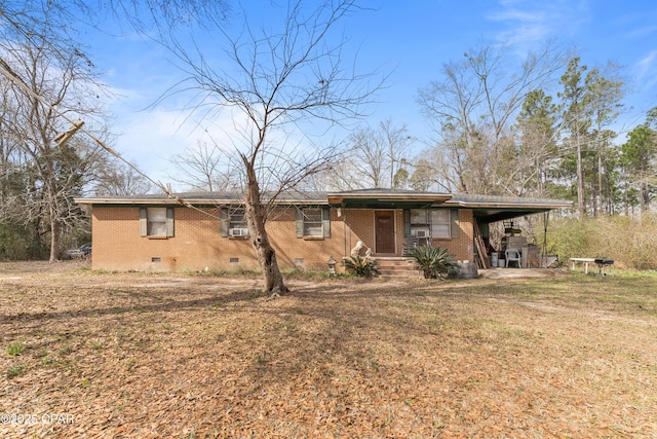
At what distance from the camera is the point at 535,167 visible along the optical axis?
75.5ft

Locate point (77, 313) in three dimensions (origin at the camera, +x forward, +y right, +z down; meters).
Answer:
(4.56, -3.53, 1.31)

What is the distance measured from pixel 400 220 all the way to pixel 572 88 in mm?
19982

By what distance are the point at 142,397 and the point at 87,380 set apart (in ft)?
1.98

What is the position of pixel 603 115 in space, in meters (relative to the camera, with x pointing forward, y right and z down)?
(22.05, 18.68, -7.05)

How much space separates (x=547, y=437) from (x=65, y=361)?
13.3 feet

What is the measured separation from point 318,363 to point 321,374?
0.75 ft

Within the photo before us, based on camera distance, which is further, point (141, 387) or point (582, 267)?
point (582, 267)

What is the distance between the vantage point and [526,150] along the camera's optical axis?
21.4m

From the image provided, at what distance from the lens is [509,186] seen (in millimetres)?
22156

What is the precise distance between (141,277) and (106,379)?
8.25m

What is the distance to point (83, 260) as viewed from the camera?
16.7m

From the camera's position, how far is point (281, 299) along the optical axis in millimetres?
5961

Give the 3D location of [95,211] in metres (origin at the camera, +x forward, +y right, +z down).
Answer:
(11.63, -8.34, -0.29)

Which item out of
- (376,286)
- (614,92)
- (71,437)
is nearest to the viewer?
(71,437)

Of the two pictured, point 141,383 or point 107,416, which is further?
point 141,383

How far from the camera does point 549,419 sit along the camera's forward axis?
2445 mm

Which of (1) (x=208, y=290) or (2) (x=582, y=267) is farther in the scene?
(2) (x=582, y=267)

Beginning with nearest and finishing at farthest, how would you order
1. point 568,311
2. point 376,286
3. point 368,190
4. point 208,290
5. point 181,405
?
point 181,405
point 568,311
point 208,290
point 376,286
point 368,190

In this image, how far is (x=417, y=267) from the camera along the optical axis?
10719mm

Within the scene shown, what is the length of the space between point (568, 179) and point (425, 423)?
32.5 meters

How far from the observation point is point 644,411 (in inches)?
103

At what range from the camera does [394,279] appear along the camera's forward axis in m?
10.3
